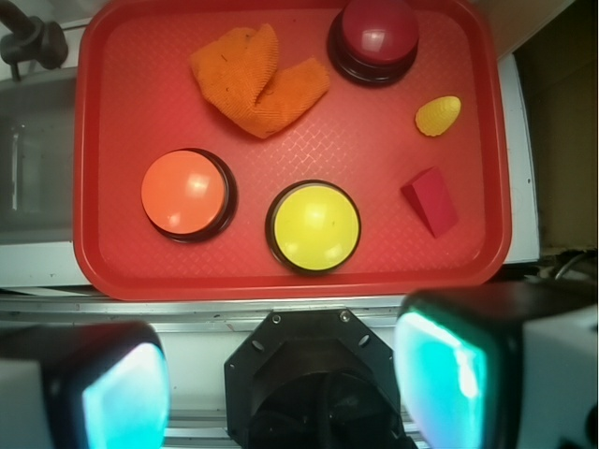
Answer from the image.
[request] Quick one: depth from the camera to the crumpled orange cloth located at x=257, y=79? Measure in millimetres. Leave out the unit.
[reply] 237
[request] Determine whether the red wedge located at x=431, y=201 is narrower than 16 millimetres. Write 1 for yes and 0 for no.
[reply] 0
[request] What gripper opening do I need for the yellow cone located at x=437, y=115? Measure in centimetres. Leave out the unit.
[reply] 3.0
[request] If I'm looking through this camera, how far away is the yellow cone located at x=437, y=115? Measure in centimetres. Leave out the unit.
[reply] 27.1
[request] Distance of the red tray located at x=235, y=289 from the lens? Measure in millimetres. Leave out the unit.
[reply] 270
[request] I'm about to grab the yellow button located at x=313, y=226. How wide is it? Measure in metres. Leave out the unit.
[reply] 0.078
